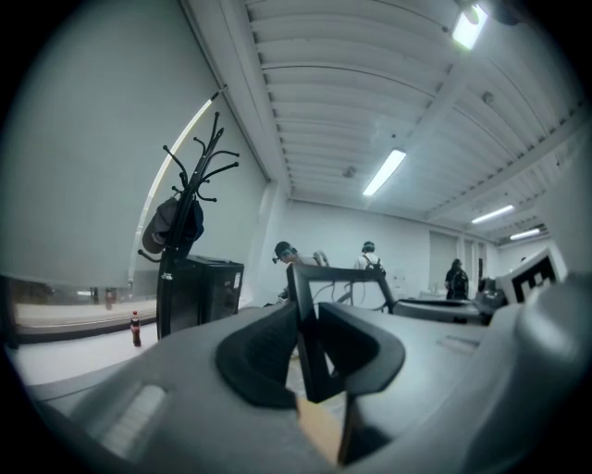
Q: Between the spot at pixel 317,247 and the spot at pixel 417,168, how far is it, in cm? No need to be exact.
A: I get 241 cm.
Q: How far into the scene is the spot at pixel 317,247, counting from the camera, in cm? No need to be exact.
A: It's 305 cm away.
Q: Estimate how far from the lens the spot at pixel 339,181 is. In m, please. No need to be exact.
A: The spot at pixel 339,181 sits about 2.66 m away.
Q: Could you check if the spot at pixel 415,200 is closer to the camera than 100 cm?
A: no
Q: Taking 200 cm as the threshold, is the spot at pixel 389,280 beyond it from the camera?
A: yes
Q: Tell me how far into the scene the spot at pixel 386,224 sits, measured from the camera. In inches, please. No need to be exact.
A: Close to 122 in.
